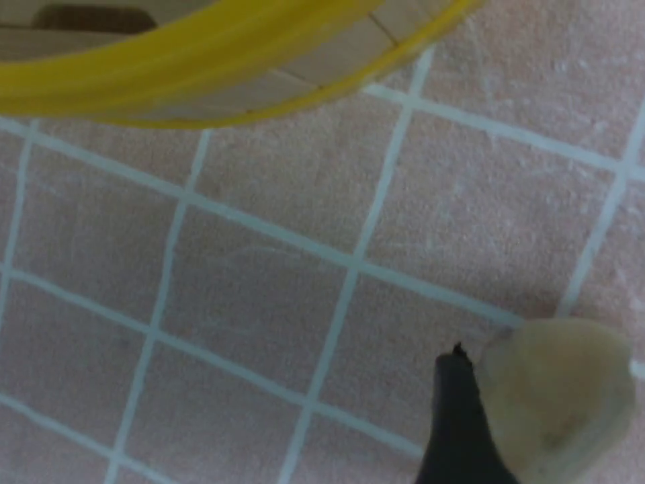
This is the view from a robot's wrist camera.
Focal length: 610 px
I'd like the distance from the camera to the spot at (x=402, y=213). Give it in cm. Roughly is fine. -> 16 cm
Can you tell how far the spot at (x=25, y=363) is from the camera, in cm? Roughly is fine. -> 20 cm
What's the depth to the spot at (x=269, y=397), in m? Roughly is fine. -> 0.17 m
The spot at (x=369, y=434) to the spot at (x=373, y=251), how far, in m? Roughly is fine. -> 0.05 m
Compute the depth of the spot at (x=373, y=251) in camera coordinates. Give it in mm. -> 160 mm
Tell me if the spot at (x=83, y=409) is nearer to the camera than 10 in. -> Yes
